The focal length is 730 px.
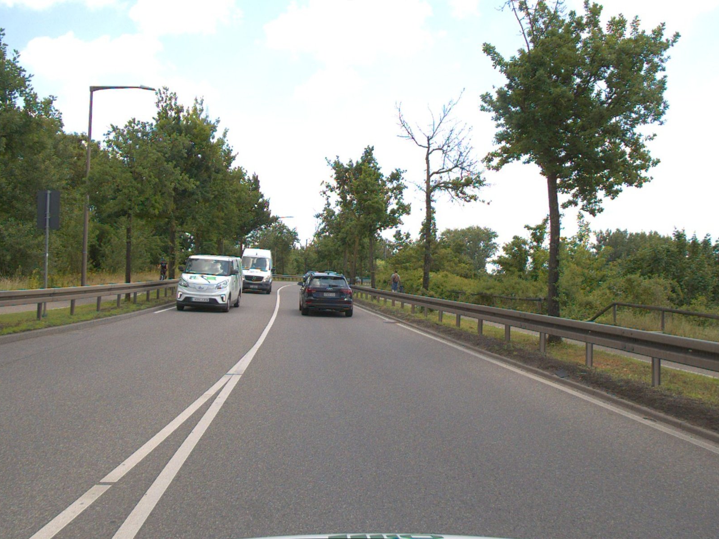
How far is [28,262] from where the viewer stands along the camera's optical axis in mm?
30376

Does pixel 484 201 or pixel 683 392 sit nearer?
pixel 683 392

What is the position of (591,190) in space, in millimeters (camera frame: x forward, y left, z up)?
(15455, -4906, 1604)

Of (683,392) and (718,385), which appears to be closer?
(683,392)

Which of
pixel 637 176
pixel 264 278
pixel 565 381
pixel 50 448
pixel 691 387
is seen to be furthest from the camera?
pixel 264 278

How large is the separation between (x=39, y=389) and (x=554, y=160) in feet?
35.2

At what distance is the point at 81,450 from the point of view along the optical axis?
6.00 meters

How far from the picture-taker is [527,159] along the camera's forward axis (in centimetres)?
1603

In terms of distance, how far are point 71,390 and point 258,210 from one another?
6504cm

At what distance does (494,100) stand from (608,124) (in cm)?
227

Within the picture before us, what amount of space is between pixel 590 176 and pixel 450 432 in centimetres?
1005

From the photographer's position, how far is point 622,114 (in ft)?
46.4

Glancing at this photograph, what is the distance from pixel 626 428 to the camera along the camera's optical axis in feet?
24.0

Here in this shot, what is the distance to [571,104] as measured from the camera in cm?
1506

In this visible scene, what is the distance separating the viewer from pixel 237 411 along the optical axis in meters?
7.76

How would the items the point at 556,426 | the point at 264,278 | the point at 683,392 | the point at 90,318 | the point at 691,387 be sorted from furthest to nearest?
the point at 264,278 > the point at 90,318 > the point at 691,387 > the point at 683,392 > the point at 556,426

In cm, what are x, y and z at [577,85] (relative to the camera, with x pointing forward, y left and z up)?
(1473, -440, 356)

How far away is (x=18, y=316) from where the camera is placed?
17.7m

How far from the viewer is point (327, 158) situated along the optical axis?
2009 inches

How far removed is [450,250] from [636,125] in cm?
4286

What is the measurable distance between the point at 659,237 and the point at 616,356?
14060mm

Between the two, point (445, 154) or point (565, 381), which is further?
point (445, 154)

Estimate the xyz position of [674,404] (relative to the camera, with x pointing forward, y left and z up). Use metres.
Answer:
(8.09, -3.48, -1.42)
